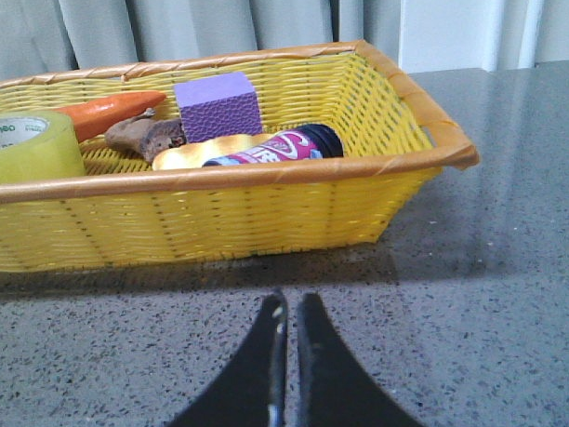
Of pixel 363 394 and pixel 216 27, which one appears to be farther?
pixel 216 27

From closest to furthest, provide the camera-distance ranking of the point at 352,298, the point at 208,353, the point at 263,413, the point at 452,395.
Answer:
the point at 263,413, the point at 452,395, the point at 208,353, the point at 352,298

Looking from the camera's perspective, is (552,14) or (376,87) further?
(552,14)

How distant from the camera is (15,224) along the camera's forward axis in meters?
0.221

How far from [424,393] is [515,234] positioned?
0.437 ft

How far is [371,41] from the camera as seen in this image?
617 mm

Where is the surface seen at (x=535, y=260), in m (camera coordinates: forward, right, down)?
(0.249, 0.136, 0.026)

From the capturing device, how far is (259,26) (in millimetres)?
605

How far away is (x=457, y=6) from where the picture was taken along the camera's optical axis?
58.4 cm

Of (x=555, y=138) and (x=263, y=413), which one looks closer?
(x=263, y=413)

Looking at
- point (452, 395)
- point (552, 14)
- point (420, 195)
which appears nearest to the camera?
point (452, 395)

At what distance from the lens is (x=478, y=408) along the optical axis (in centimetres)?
17.6

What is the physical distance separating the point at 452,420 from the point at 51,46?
0.615 m

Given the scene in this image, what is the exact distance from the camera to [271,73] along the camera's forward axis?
0.437m

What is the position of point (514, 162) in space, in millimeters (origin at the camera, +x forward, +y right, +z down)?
(358, 180, -40)

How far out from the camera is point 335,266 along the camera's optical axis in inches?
10.18

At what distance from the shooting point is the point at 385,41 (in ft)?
2.020

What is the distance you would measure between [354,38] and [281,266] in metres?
0.439

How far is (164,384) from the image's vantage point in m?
0.198

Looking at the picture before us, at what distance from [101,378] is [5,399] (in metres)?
0.040

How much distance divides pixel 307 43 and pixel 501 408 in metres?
0.533

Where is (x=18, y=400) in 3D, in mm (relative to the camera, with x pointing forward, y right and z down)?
(197, -113, 79)

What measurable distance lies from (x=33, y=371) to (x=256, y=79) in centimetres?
31.7
